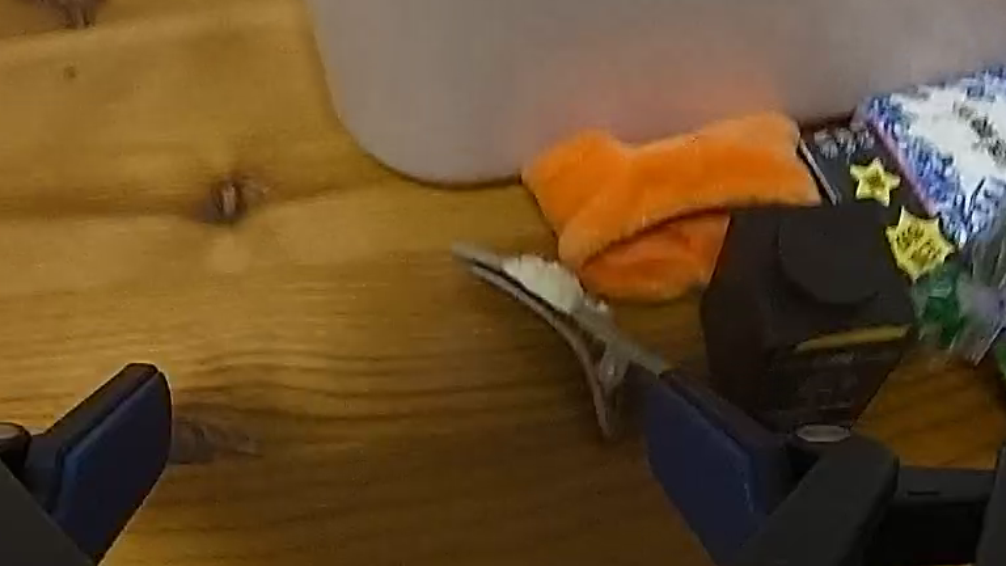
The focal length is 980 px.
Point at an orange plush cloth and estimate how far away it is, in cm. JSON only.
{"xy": [654, 199], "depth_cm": 20.4}
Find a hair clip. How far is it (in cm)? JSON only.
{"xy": [569, 317], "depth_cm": 20.2}
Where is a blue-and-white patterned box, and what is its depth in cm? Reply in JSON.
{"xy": [988, 134], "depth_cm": 21.5}
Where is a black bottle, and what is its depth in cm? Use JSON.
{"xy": [804, 304], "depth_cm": 16.8}
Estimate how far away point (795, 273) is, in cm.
17.0
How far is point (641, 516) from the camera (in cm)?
18.4
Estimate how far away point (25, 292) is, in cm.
22.9
